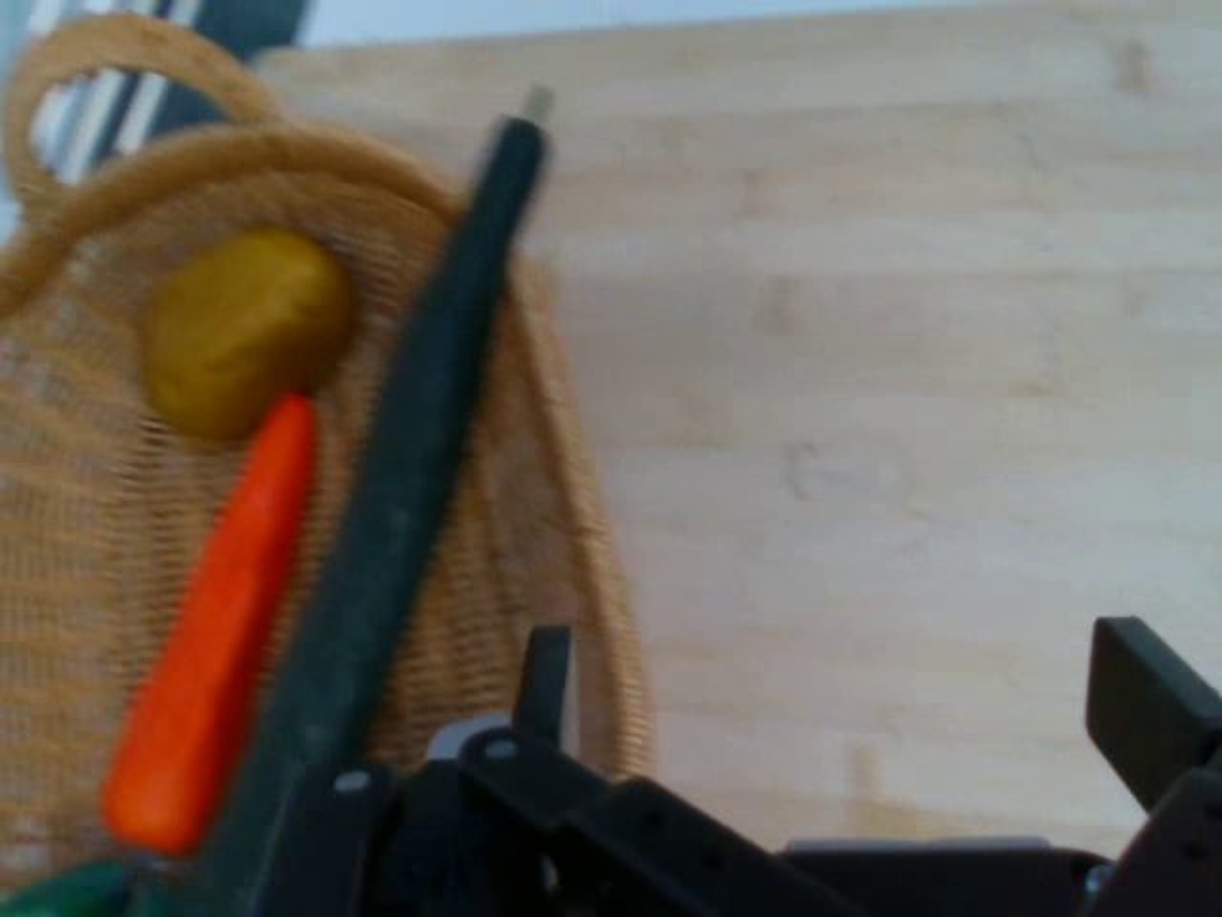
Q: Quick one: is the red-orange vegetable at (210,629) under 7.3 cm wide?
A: yes
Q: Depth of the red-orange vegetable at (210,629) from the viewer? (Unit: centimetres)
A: roughly 41.7 cm
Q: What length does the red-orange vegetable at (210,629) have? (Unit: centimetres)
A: roughly 17.2 cm
